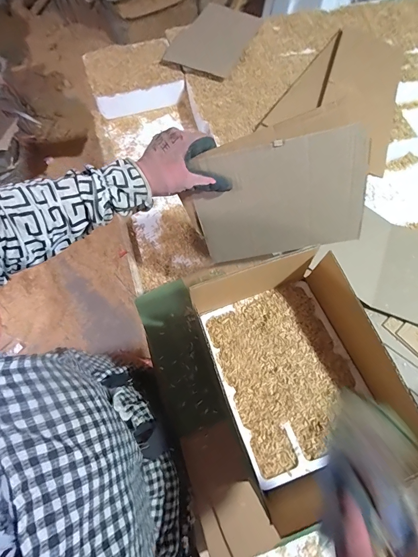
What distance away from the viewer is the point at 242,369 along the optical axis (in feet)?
1.47

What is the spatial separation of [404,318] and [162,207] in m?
0.59

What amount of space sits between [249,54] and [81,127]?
137.2 cm

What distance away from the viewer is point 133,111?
0.88 meters

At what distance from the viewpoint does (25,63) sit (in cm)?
207.7

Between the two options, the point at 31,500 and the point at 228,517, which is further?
the point at 228,517

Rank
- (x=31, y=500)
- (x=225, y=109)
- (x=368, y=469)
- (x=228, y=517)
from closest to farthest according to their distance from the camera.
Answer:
(x=31, y=500) < (x=368, y=469) < (x=228, y=517) < (x=225, y=109)

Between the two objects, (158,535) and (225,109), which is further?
(225,109)

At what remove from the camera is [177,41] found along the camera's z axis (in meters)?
0.96

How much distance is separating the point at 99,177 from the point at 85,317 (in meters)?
1.25

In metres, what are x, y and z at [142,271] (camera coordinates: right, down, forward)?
(-0.148, -0.015, 0.709)

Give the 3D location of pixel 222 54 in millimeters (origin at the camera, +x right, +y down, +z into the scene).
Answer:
(42, -697, 988)

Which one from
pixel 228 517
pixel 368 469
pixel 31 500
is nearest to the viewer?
pixel 31 500

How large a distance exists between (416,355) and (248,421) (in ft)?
1.42

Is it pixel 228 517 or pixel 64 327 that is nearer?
pixel 228 517

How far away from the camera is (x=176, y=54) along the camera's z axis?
97.3cm

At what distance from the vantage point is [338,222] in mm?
487

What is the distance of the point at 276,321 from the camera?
471 mm

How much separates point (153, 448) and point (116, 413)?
0.15 meters

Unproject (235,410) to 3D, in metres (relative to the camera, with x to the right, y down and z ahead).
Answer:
(0.036, 0.178, 0.427)

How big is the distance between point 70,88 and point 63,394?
2320 mm

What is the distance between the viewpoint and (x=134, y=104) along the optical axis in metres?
0.86

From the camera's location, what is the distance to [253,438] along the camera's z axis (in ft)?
1.34
